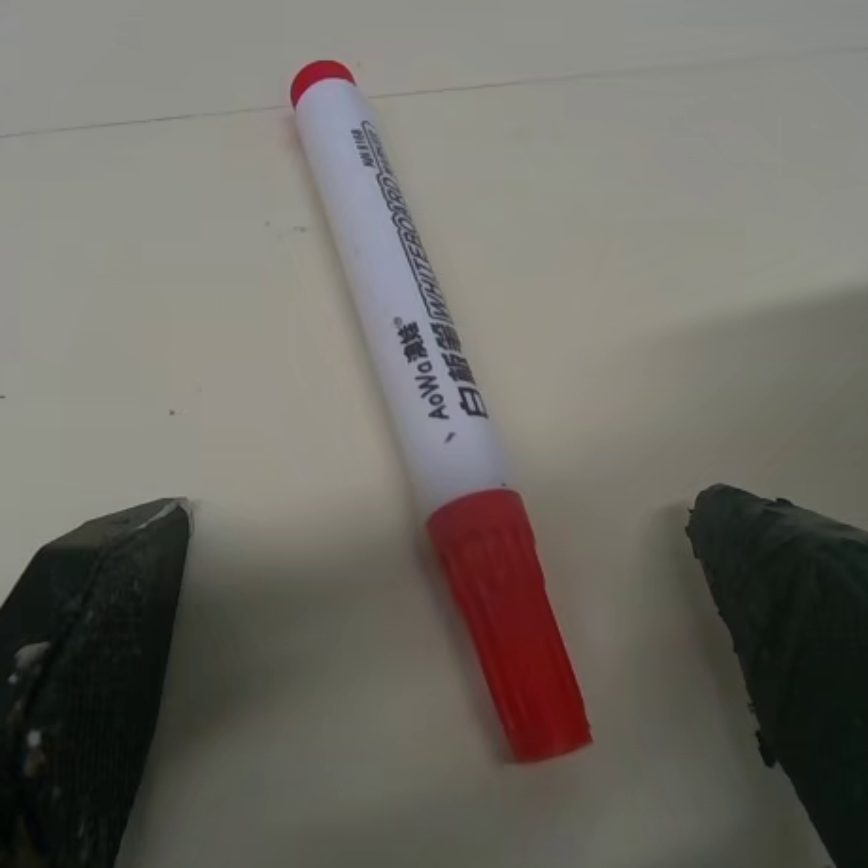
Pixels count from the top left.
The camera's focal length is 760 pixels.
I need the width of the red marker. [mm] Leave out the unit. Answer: 13
